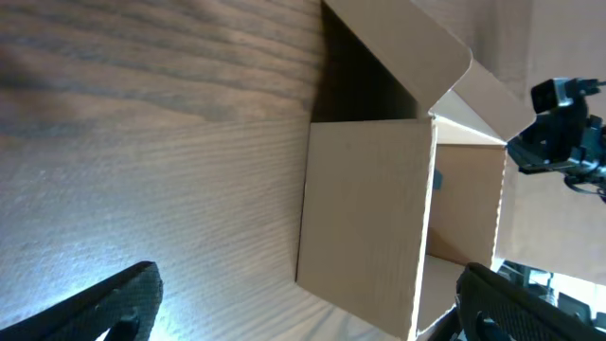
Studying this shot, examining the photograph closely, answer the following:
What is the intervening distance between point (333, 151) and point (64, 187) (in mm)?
161

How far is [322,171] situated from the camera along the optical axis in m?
0.238

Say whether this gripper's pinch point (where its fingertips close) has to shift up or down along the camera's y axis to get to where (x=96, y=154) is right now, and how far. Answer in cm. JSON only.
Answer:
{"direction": "up", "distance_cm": 4.2}

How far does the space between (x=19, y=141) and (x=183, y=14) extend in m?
0.099

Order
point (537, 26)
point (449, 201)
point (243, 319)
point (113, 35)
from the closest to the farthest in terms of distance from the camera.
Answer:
point (113, 35) < point (243, 319) < point (449, 201) < point (537, 26)

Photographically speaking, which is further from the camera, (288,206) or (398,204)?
(288,206)

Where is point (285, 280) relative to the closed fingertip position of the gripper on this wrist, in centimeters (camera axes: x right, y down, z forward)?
(-1.5, 5.4, 15.0)

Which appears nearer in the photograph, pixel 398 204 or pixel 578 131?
pixel 398 204

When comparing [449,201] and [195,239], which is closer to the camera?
[195,239]

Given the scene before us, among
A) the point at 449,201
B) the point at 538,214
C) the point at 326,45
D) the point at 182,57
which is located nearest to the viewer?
the point at 182,57

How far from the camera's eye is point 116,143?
0.495 feet

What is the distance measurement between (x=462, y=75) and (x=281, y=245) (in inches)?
6.60

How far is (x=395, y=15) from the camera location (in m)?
0.194

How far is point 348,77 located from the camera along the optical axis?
276 mm

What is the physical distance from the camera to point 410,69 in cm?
18.6

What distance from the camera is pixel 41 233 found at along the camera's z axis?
0.134 metres

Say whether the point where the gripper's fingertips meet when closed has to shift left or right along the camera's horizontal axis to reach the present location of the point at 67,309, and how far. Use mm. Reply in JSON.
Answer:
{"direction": "left", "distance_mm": 49}

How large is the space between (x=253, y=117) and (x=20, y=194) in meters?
0.125

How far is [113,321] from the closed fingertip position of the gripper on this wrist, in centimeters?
5.1

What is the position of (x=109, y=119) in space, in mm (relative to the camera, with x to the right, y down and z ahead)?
(-95, -25, 148)

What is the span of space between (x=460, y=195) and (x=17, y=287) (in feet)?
1.229

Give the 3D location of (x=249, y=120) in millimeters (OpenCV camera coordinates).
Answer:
(-37, -34, 206)

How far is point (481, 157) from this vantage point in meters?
0.335

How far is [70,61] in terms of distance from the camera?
13.5 centimetres

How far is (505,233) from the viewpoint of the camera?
0.887m

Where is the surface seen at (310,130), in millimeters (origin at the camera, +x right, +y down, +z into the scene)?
(4, -33, 248)
